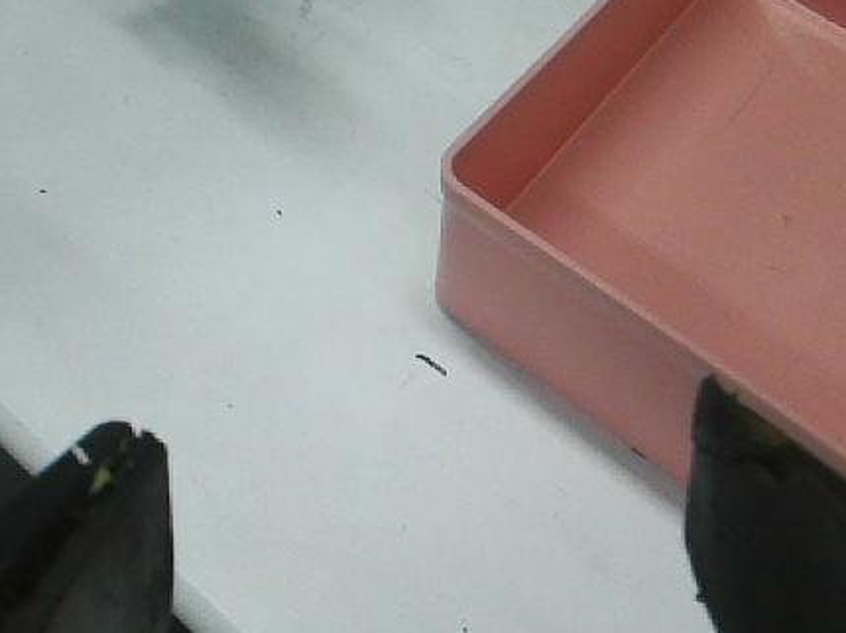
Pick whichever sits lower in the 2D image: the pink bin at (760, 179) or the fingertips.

The fingertips

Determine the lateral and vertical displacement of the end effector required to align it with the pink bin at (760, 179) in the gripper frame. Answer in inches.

Right 6.9 inches and down 3.3 inches

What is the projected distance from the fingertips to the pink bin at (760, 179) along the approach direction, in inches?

14.8 inches

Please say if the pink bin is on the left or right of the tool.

Right

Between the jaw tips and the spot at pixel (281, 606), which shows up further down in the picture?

The spot at pixel (281, 606)

